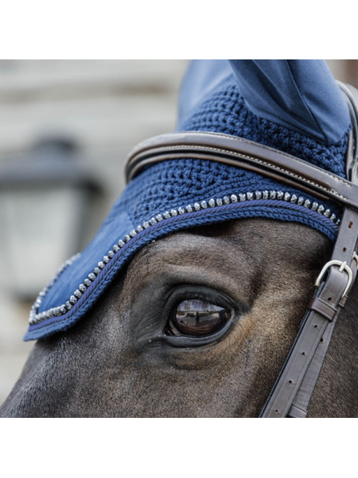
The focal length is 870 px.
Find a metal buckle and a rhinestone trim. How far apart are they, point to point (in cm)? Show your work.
Metal buckle: at (340, 270), depth ≈ 56.2 cm
Rhinestone trim: at (152, 222), depth ≈ 58.0 cm
Gap across the image ≈ 12.7 cm
Depth gap = 58.0 − 56.2 = 1.8 cm
Total distance = √(gap across the image² + depth gap²) = √(12.7² + 1.8²) = 12.8 cm
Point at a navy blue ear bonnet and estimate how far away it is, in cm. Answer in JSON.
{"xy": [195, 194], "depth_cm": 58.5}
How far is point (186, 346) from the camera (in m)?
0.561
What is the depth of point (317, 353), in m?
0.559
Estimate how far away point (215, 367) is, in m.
0.555
